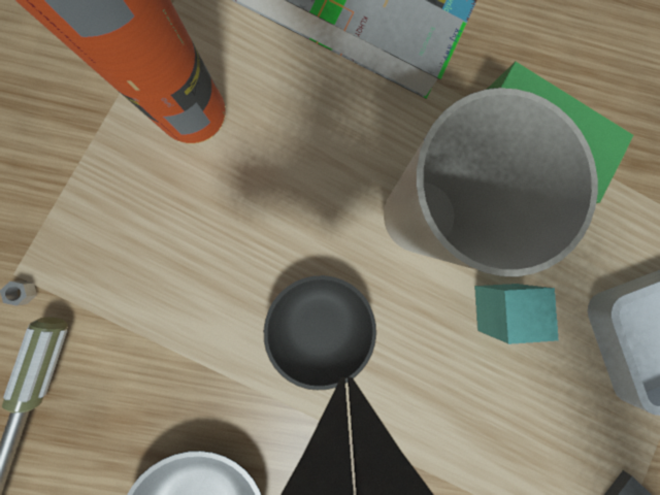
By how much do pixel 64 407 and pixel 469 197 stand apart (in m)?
0.342

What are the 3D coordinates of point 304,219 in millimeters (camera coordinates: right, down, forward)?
(-20, -23, 232)

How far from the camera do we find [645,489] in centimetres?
23.6

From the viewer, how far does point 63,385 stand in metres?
0.215

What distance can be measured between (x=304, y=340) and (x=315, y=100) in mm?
195

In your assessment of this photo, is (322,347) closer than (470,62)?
Yes

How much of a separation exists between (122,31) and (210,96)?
0.252ft

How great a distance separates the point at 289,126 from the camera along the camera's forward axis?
235 mm

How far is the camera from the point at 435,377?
0.769 feet

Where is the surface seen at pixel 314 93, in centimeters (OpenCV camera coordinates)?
(-1.3, -12.8, 23.7)

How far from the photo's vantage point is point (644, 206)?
25.4 centimetres

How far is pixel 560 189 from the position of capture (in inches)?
5.89

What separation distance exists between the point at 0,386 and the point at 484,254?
1.158ft

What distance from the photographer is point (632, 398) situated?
23.1 centimetres

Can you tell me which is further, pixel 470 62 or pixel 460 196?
pixel 470 62

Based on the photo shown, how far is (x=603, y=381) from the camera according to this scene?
0.803 ft
